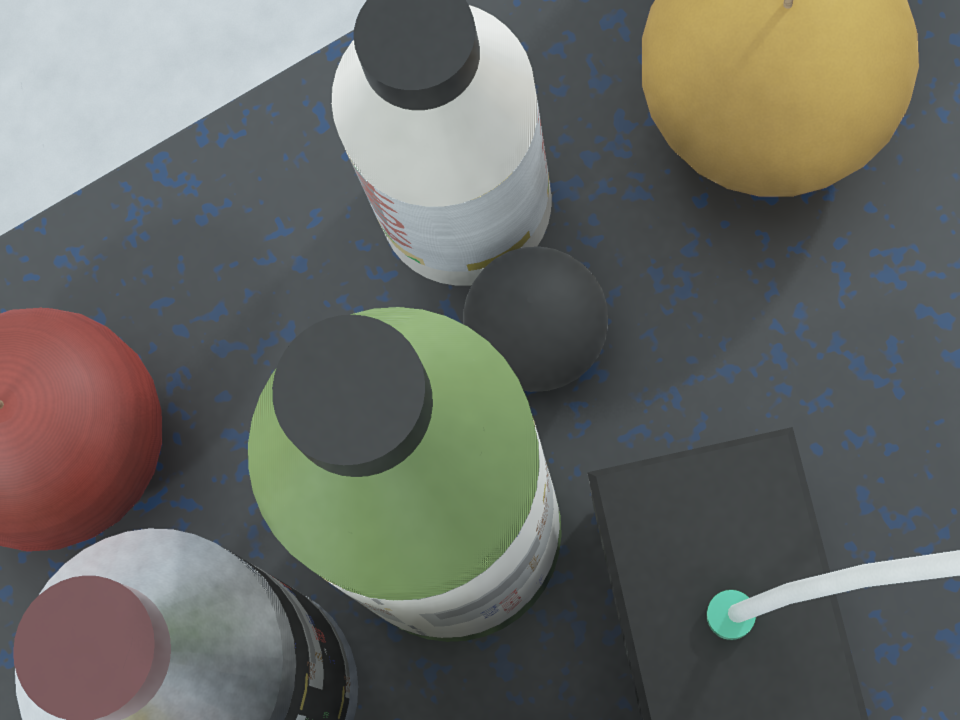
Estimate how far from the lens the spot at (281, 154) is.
55.4 cm

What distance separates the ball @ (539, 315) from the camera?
49.0 cm

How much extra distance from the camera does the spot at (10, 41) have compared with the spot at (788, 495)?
97.1 cm

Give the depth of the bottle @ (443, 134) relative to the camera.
44.0 cm

